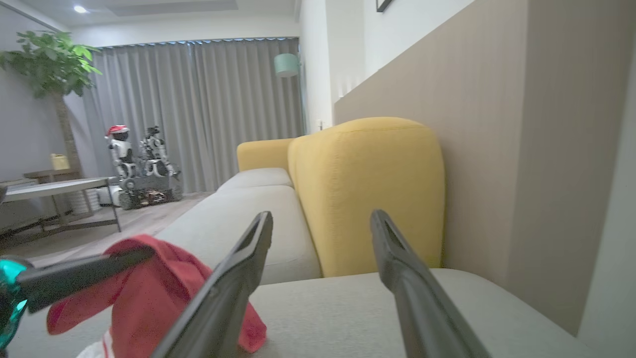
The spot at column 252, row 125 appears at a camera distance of 3.56 meters.
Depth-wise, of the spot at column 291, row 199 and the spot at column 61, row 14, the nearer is the spot at column 291, row 199.
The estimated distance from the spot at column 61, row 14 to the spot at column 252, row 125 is 2.53 meters.
